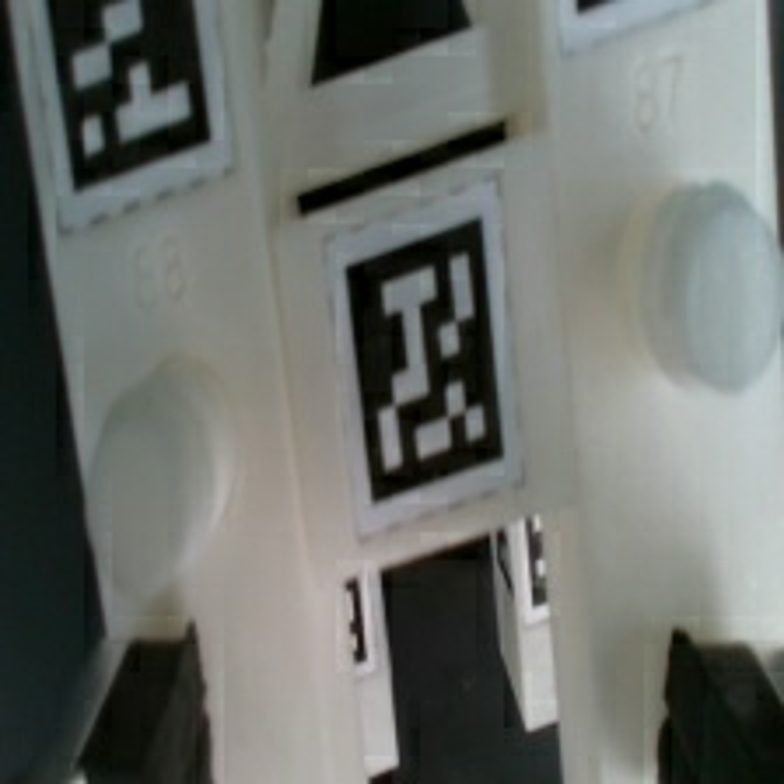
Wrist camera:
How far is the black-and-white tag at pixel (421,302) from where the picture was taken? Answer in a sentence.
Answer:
Measured from the camera, the black-and-white tag at pixel (421,302) is 0.082 metres away.
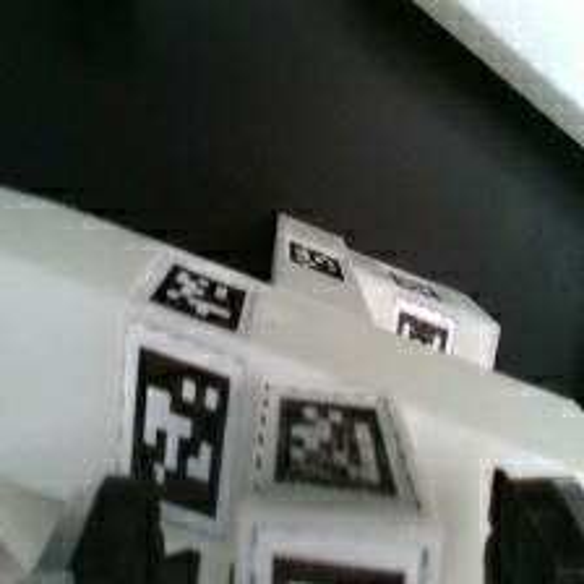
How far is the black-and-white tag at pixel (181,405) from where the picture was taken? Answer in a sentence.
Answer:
Measured from the camera, the black-and-white tag at pixel (181,405) is 0.096 metres away.
